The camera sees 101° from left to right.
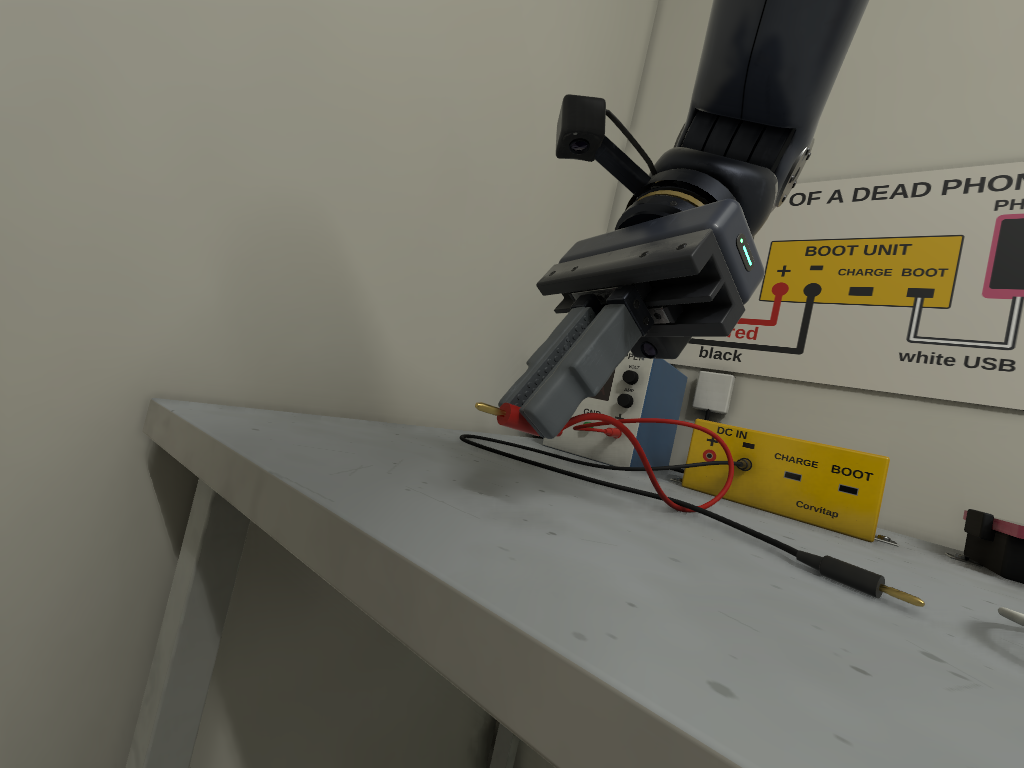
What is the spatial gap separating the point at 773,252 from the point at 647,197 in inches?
21.12

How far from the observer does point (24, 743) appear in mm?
284

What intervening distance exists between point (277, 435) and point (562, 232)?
0.572 m

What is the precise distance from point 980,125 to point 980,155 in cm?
4.1

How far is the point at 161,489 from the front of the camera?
321mm

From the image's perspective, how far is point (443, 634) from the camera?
4.65 inches

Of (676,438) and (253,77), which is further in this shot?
(676,438)

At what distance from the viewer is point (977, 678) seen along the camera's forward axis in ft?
0.449

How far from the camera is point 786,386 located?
61.7 cm

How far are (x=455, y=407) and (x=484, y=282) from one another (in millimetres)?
173

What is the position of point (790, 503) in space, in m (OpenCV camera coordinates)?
(0.277, 0.119, 0.421)

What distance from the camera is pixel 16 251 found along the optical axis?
247 mm

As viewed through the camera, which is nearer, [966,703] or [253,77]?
[966,703]

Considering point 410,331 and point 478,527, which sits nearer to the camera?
point 478,527

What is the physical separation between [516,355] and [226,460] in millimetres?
477

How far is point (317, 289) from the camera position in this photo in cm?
39.2

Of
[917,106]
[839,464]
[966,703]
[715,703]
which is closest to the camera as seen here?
[715,703]

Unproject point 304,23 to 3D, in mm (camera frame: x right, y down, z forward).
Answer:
(-170, -296, 347)

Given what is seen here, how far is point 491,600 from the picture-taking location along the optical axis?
115 millimetres

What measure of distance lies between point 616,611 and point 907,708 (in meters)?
0.074

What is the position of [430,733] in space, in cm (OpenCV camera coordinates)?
(-12.3, 52.7, 63.8)

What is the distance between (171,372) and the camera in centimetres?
31.5

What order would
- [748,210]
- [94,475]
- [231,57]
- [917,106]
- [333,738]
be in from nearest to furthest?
1. [748,210]
2. [94,475]
3. [231,57]
4. [333,738]
5. [917,106]
